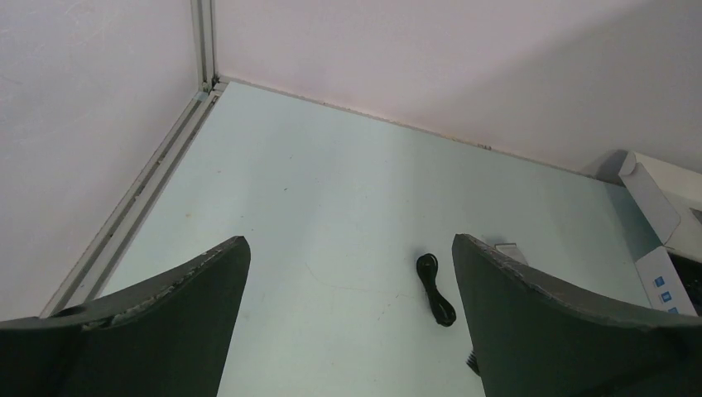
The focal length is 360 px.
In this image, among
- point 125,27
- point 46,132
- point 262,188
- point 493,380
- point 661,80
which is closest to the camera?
point 493,380

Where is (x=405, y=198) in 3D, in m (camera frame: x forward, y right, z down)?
(0.633, 0.091, 0.000)

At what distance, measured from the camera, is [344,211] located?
58.2cm

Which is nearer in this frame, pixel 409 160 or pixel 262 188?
pixel 262 188

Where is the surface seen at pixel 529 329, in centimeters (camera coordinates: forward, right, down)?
(8.5, 4.2, 3.1)

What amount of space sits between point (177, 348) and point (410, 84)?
70.3 centimetres

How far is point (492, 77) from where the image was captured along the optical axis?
68.6 cm

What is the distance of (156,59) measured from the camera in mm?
549

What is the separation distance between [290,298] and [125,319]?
41.4 centimetres

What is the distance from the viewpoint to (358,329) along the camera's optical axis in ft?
1.520

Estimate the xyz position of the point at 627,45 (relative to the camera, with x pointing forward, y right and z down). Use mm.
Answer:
(614, 476, -268)

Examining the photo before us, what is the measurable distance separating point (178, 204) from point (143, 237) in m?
0.067

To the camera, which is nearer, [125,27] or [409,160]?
[125,27]

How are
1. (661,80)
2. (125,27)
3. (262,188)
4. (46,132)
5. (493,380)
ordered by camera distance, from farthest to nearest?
(661,80) > (262,188) > (125,27) > (46,132) > (493,380)

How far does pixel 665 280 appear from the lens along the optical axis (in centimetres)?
60.5

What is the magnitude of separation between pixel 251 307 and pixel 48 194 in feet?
0.861

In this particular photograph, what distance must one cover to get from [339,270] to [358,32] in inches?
16.91

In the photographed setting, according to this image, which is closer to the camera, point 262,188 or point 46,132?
point 46,132

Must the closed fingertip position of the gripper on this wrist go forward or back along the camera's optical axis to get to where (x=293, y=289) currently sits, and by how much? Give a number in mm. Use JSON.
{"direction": "forward", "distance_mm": 327}

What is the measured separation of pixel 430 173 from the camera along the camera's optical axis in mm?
694

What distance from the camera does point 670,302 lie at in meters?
0.588

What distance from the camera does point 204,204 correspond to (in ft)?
1.724

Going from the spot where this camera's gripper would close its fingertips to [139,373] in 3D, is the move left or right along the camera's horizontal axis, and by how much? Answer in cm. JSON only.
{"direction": "left", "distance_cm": 4.3}

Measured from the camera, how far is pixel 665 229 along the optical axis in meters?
0.670

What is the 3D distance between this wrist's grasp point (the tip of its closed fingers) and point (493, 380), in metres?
0.071

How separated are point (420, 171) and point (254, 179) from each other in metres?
0.313

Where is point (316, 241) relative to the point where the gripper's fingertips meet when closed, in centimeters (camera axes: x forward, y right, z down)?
(38.3, -5.4, 4.4)
